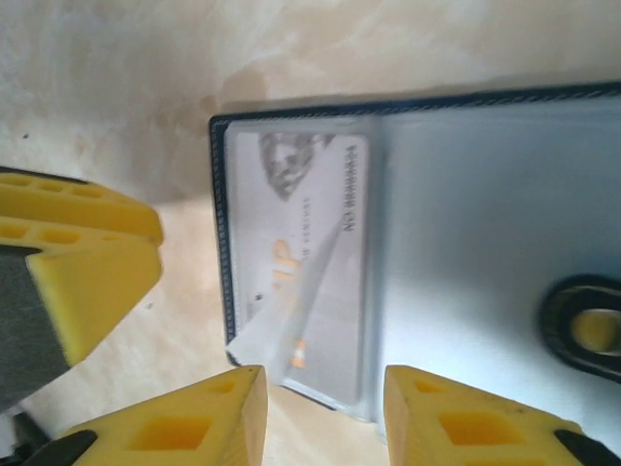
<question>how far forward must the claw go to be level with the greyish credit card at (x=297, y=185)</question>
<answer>0.059 metres forward.</answer>
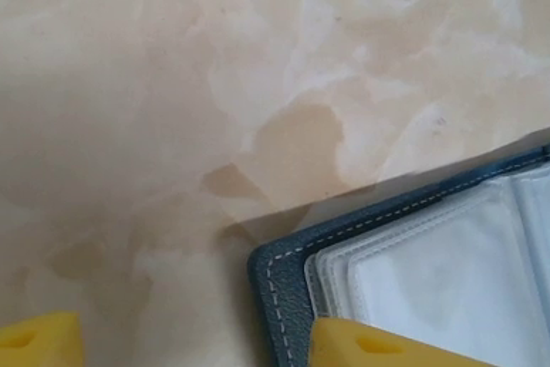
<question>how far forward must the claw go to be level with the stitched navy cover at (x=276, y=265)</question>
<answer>0.027 metres forward.</answer>
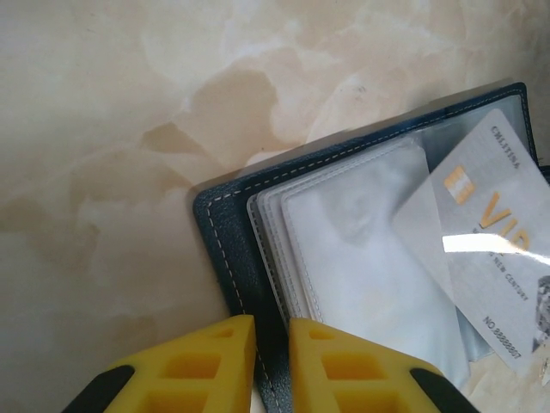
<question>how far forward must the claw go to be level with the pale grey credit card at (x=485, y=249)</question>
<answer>0.031 metres forward.</answer>
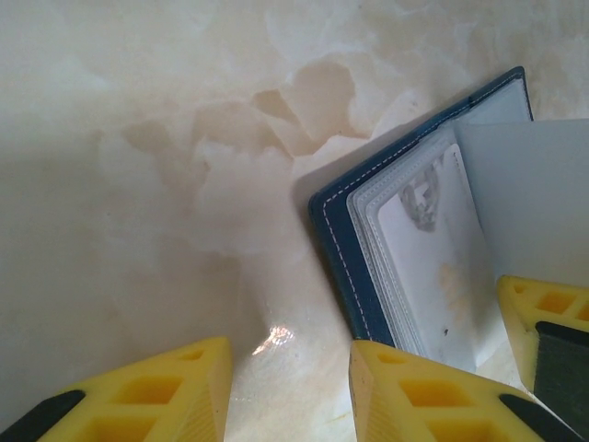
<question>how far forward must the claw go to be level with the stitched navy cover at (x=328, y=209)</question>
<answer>0.028 metres forward.</answer>
